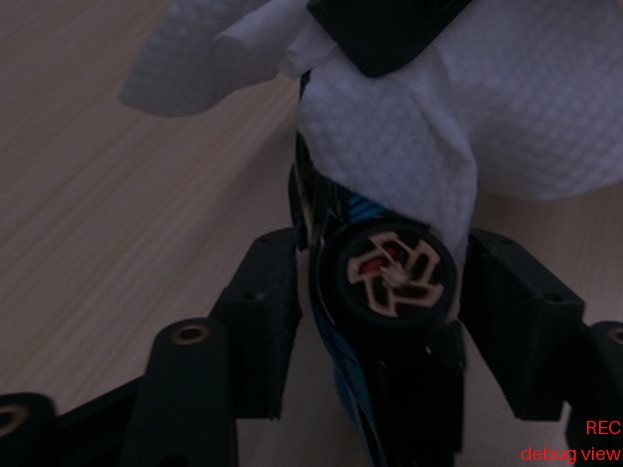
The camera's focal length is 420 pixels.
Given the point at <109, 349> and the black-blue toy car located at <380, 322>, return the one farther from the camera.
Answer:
the point at <109, 349>
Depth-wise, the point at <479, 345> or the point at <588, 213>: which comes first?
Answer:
the point at <479, 345>
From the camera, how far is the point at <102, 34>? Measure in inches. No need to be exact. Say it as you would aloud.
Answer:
eleven inches
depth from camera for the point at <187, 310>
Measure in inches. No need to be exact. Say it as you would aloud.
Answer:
six inches
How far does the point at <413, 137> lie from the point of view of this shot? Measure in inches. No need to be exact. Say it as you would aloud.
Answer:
three inches
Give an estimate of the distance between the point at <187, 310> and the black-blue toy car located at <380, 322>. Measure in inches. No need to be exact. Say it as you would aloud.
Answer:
four inches
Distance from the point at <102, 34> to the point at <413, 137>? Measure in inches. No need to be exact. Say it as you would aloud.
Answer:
ten inches
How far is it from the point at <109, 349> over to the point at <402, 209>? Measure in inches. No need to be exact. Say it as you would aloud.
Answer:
five inches
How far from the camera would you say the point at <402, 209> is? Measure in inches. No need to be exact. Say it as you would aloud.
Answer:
three inches
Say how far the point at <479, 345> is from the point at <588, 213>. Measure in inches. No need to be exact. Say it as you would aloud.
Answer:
four inches
